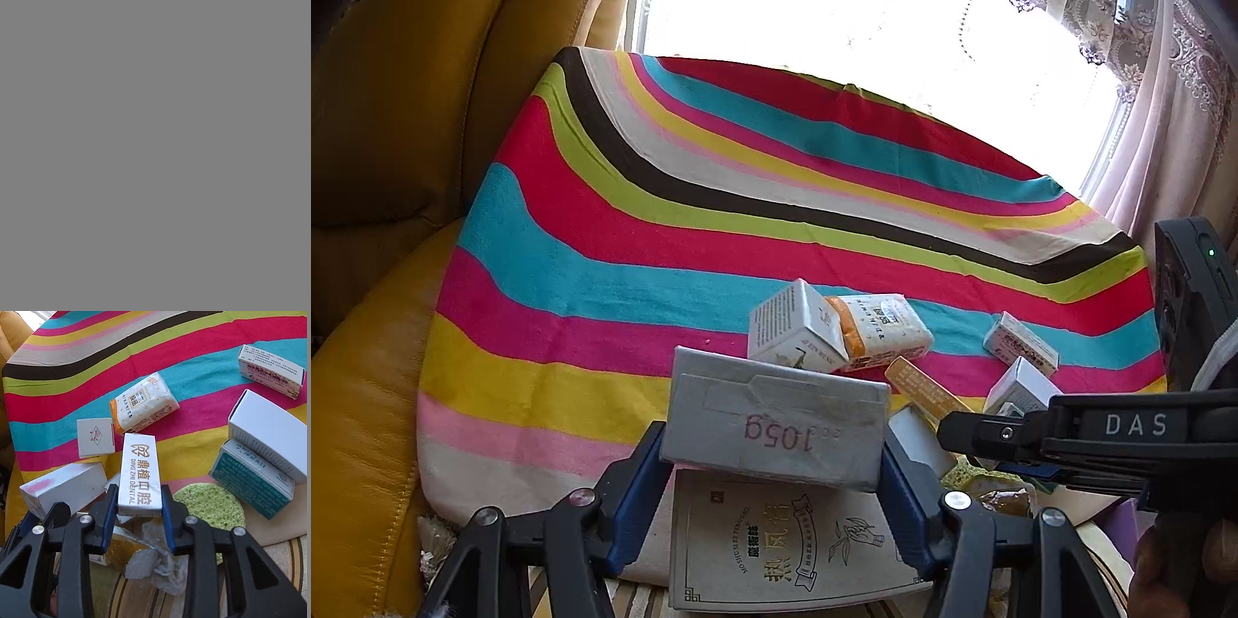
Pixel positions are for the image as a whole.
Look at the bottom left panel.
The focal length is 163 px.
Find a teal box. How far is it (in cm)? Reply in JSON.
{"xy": [251, 488], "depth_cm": 9.5}
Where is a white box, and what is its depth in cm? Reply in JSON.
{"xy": [274, 435], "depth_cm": 8.4}
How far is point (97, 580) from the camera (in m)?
0.135
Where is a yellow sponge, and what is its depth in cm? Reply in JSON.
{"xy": [210, 506], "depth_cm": 11.9}
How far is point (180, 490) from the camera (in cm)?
13.7
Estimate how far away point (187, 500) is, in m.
0.130
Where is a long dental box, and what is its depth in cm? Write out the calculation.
Pixel: (140, 475)
Edge pixels: (120, 473), (159, 476)
Size in the image = √((159 - 120)² + (476 - 473)²) = 39 px
Physical size ≈ 2.9 cm
Distance = focal length · physical size / size in the image = 163 · 2.9 / 39 = 12.1 cm
